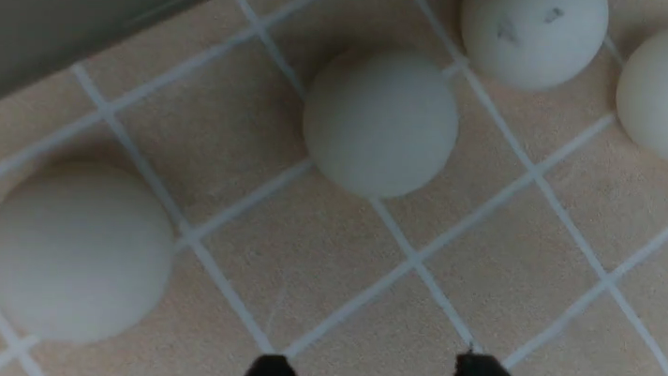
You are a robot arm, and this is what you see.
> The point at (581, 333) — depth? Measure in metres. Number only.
0.248
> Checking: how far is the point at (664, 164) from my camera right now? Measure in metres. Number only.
0.269
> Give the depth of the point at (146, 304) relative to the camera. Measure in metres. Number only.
0.190
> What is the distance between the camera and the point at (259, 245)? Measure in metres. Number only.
0.228
